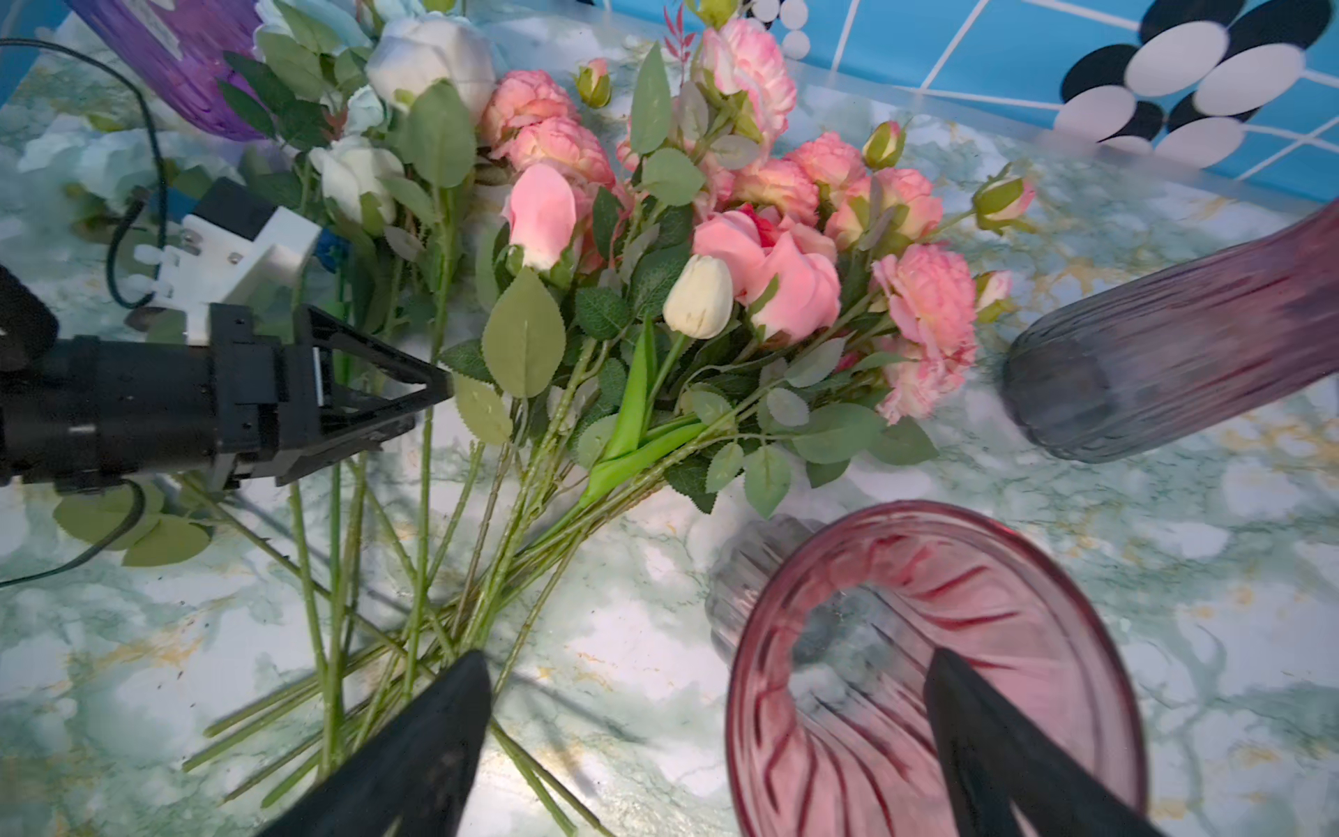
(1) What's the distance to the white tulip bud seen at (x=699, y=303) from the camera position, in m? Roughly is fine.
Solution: 0.26 meters.
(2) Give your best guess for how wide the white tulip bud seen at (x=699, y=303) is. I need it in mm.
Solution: 35 millimeters.
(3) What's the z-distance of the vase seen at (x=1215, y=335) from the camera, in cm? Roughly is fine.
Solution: 22 centimeters.
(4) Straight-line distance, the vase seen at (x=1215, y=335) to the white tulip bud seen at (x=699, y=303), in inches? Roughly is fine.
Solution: 10 inches.
